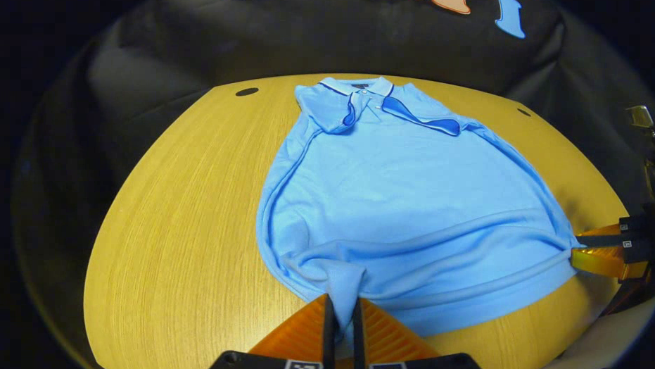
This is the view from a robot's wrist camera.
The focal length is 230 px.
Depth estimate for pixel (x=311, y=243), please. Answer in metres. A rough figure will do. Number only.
0.18

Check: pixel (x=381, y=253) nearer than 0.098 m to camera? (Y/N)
N.

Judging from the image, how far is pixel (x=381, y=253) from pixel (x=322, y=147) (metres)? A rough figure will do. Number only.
0.16

